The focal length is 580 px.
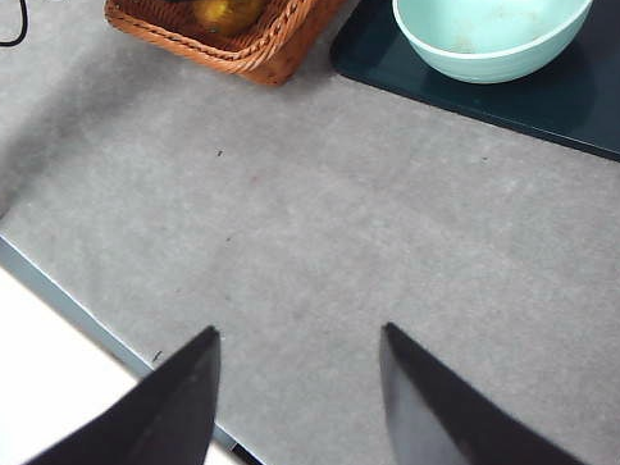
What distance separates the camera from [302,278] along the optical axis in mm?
372

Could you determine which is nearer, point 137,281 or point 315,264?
point 315,264

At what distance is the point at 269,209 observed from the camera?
40.4cm

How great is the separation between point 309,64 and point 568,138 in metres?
0.201

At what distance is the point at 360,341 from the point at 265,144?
0.556ft

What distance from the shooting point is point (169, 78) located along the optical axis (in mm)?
500

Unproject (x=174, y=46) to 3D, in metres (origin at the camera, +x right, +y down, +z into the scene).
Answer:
(-0.100, -0.138, 0.422)

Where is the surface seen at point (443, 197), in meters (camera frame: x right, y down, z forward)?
(0.084, -0.022, 0.362)

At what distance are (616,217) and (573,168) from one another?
0.038 meters

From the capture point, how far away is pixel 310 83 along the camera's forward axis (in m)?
0.441

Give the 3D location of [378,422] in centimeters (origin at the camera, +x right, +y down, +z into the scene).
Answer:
(3.7, 10.3, 32.1)

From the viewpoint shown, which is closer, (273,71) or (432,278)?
(432,278)

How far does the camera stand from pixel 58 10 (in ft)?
2.000

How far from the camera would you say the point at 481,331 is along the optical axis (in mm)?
322

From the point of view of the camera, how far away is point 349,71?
429 millimetres

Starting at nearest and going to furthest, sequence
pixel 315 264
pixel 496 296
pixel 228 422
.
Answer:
pixel 496 296
pixel 228 422
pixel 315 264

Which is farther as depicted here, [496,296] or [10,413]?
[10,413]

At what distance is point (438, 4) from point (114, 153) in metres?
0.284

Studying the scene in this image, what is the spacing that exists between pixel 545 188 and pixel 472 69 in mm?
83

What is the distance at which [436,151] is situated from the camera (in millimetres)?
379

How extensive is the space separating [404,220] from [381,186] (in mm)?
31

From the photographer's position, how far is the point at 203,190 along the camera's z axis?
433 mm

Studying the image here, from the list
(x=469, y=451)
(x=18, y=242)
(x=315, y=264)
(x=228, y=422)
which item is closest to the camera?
(x=469, y=451)
